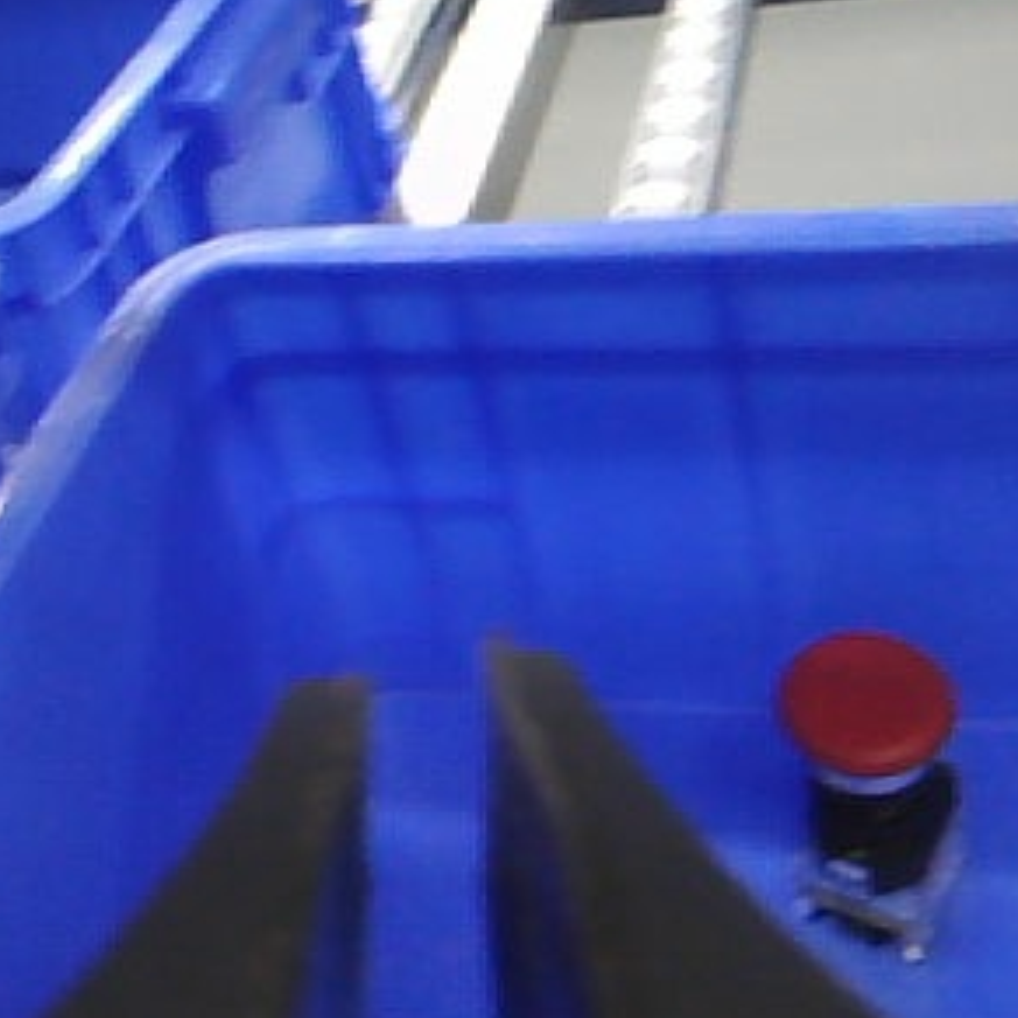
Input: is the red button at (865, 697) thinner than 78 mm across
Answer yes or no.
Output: Yes.
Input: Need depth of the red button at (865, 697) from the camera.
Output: Estimated at 15.3 in.
